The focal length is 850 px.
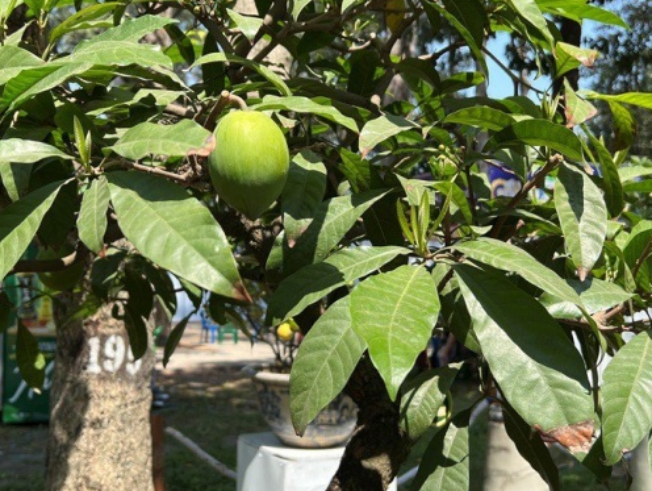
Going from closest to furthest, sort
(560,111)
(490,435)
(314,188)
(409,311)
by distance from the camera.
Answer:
(409,311), (314,188), (560,111), (490,435)

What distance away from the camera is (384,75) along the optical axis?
141 cm

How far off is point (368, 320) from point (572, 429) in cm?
23

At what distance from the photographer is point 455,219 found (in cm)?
122

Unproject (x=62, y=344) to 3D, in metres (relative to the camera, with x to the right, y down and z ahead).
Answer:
(-1.04, 0.39, 3.32)

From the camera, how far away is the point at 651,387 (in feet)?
2.82

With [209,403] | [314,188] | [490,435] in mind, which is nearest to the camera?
[314,188]

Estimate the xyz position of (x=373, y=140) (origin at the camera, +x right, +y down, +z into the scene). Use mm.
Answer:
(54, -120, 974)

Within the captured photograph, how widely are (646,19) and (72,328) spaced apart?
24380mm

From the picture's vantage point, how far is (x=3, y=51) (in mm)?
983

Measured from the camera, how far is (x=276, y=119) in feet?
3.46

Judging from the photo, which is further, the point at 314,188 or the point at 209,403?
the point at 209,403

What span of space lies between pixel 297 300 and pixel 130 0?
2.01 ft

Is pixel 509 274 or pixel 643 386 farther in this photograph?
pixel 509 274

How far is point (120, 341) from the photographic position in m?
3.31

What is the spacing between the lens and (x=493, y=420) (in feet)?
12.9

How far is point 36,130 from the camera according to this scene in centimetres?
98

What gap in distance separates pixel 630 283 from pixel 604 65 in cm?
1761

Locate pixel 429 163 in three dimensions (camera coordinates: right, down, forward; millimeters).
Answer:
(153, -121, 1274)

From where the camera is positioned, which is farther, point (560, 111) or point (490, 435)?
point (490, 435)

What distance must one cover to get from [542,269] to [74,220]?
0.62 m

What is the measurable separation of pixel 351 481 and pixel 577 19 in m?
0.91

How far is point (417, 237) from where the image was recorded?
38.5 inches
